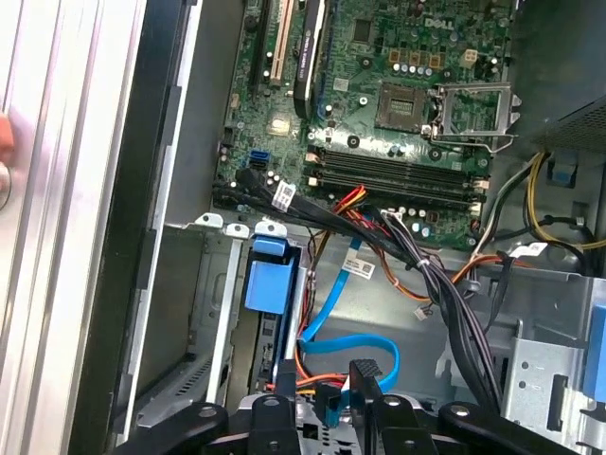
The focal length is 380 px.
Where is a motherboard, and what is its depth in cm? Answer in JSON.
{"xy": [383, 95], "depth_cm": 34.4}
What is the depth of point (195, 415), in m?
0.104
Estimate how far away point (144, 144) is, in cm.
19.0
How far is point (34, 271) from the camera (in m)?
0.374
